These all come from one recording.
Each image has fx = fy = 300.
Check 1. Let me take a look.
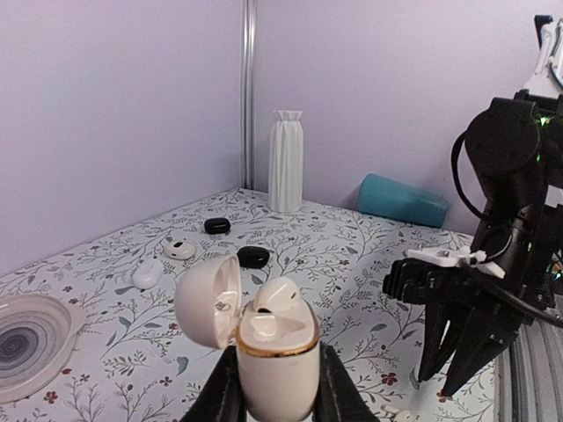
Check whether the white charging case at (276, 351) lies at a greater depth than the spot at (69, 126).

no

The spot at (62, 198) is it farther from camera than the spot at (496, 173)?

yes

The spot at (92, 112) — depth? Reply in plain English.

From the viewpoint of this photo, the spot at (92, 112) is 48.9 cm away.

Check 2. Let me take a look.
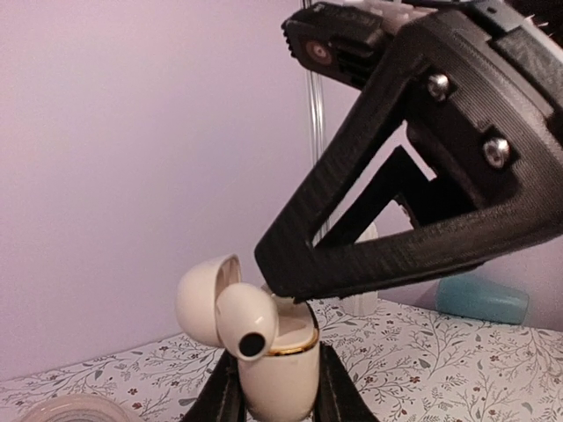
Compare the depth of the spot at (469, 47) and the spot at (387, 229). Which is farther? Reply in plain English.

In this photo, of the spot at (469, 47) and the spot at (387, 229), the more distant one is the spot at (387, 229).

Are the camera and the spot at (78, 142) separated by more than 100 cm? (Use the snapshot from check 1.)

no

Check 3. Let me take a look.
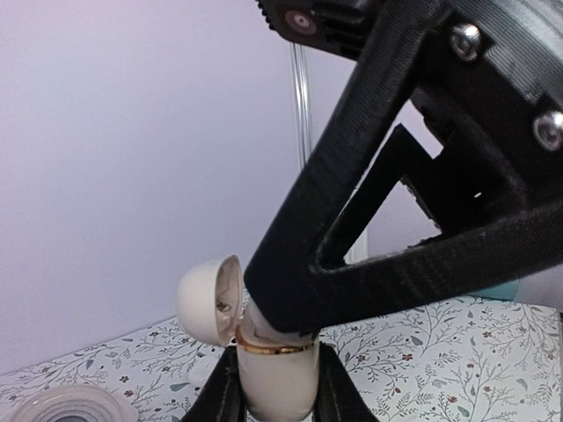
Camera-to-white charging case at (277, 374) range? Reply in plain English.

From the viewpoint of this photo, the white charging case at (277, 374) is 6.4 cm away.

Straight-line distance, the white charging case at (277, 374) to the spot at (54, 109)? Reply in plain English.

The distance of the white charging case at (277, 374) from the spot at (54, 109) is about 57.3 cm.

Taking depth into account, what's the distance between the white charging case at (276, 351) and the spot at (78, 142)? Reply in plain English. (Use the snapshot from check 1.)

Between the white charging case at (276, 351) and the spot at (78, 142), the distance is 58.9 cm.

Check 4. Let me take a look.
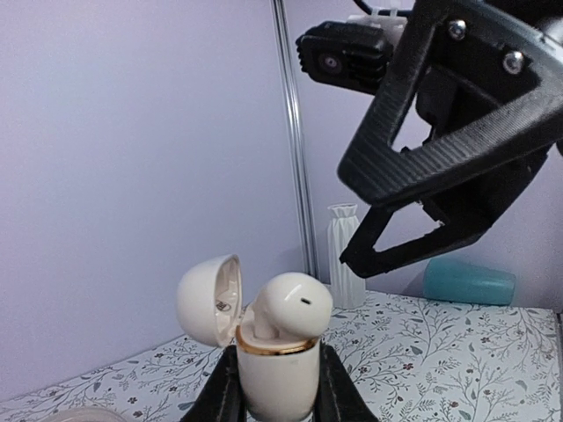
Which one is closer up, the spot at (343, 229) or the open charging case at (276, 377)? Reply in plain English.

Checking the spot at (343, 229) against the open charging case at (276, 377), the one with less depth is the open charging case at (276, 377).

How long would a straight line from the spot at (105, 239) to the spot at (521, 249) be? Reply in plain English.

distance from the spot at (105, 239) to the spot at (521, 249) is roughly 86.9 cm

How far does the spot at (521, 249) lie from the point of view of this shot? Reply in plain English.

The spot at (521, 249) sits 51.2 cm from the camera.

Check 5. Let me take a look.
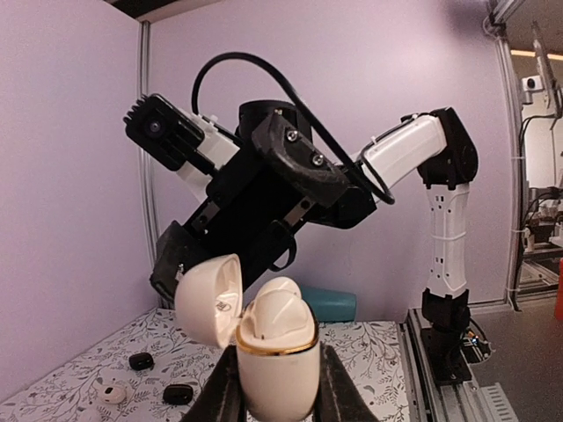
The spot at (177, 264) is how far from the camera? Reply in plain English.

The camera is separated from the spot at (177, 264) by 15.2 cm.

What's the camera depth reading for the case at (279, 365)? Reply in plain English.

From the look of it, the case at (279, 365) is 6.2 cm from the camera.

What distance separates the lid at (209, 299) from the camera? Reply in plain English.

The camera depth at the lid at (209, 299) is 6.6 cm.

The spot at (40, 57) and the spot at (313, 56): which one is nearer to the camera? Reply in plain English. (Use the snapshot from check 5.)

In the comparison between the spot at (40, 57) and the spot at (313, 56), the closer to the camera is the spot at (40, 57).

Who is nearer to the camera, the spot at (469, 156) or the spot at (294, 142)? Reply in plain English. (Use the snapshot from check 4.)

Out of the spot at (469, 156) and the spot at (294, 142), closest to the camera is the spot at (469, 156).

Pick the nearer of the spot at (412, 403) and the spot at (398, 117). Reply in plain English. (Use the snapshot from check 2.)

Between the spot at (412, 403) and the spot at (398, 117), the one closer to the camera is the spot at (398, 117).

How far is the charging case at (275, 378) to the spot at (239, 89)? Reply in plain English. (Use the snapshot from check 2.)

In the real scene, the charging case at (275, 378) and the spot at (239, 89) are separated by 71.7 cm, point to point.

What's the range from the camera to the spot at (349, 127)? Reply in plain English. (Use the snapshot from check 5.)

The z-distance from the camera to the spot at (349, 127) is 70.1 cm.

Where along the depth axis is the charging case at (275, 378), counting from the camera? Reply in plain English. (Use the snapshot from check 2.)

The distance from the camera to the charging case at (275, 378) comes out to 6.3 cm.

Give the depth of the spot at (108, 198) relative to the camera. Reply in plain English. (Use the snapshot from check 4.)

Relative to the camera, the spot at (108, 198) sits at a depth of 51.2 cm.

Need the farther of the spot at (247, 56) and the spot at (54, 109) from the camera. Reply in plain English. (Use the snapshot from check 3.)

Depth comparison of the spot at (247, 56) and the spot at (54, 109): the farther is the spot at (247, 56).

